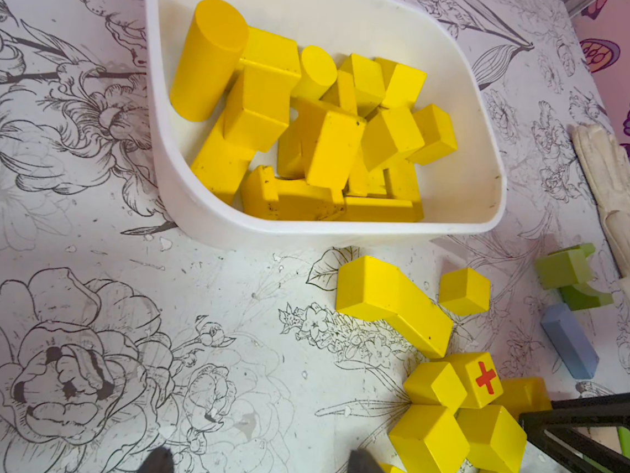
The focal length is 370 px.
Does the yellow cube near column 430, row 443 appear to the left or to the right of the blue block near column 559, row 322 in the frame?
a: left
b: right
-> a
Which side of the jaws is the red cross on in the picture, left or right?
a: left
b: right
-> b
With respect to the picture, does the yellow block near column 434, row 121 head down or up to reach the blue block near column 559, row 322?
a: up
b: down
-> b
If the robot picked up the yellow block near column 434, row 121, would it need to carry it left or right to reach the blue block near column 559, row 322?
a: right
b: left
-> a
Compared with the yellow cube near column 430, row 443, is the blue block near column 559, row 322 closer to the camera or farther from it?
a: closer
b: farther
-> b
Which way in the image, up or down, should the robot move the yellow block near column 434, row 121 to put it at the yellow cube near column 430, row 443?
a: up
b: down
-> b
